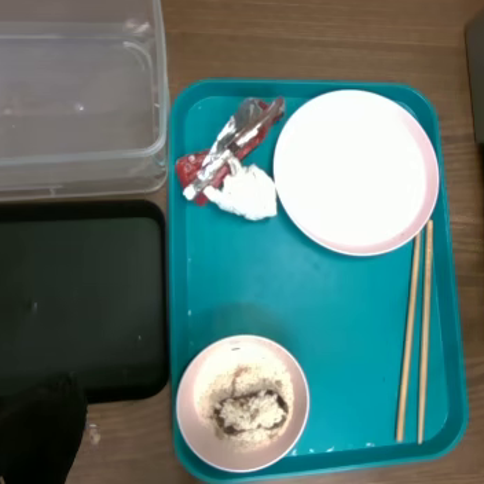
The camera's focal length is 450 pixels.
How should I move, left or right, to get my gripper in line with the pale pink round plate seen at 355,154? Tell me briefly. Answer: Hmm, right.
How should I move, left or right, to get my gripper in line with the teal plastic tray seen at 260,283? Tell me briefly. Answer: Hmm, left.
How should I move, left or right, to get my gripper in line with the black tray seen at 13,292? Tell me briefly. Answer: Hmm, left.
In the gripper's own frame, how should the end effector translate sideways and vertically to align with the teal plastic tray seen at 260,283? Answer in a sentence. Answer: In the end effector's frame, pointing the fingers straight at the teal plastic tray seen at 260,283 calls for a shift of 41 mm to the left and 178 mm down.
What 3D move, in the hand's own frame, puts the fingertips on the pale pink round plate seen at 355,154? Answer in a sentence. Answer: Shift 62 mm to the right, 65 mm down and 423 mm forward.
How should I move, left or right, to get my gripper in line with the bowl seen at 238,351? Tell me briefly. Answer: Hmm, left.
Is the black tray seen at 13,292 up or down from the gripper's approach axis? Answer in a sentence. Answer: In gripper coordinates, the vertical direction toward the black tray seen at 13,292 is down.
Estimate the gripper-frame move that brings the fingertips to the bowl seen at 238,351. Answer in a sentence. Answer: The fingertips will meet the bowl seen at 238,351 after a gripper-frame move of 59 mm to the left, 216 mm down and 269 mm forward.
